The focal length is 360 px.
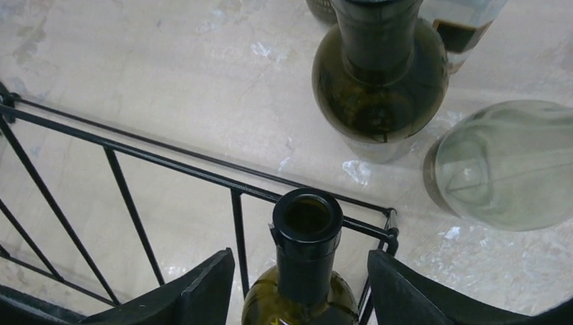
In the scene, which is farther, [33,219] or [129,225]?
[33,219]

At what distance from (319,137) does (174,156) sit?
0.175 meters

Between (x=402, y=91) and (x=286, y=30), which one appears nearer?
(x=402, y=91)

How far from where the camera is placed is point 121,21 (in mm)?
464

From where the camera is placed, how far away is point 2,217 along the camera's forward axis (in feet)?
1.612

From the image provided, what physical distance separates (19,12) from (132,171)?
28.5 centimetres

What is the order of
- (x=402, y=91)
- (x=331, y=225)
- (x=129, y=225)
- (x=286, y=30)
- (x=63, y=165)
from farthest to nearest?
1. (x=63, y=165)
2. (x=129, y=225)
3. (x=286, y=30)
4. (x=402, y=91)
5. (x=331, y=225)

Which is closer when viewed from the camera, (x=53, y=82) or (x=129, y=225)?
(x=129, y=225)

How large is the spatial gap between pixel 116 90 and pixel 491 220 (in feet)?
1.432

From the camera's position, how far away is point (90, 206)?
457 millimetres

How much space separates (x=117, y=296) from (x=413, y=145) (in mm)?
386

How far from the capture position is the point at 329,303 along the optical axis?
0.659ft

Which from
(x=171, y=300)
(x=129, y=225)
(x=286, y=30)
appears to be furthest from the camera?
(x=129, y=225)

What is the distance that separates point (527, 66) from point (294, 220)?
32.2 centimetres

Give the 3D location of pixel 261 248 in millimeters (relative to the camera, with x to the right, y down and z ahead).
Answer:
(-27, 94, 397)

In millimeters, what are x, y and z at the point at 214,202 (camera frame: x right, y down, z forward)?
(-81, 46, 415)

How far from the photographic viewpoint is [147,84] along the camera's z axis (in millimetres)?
448

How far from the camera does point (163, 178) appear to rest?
43.4 centimetres

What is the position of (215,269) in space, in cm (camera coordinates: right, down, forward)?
(-2.2, 3.3, 11.3)

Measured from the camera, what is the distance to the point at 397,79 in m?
0.157

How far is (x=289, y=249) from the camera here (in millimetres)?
147

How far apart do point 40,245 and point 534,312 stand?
0.570 meters

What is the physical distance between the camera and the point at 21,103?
1.628 ft
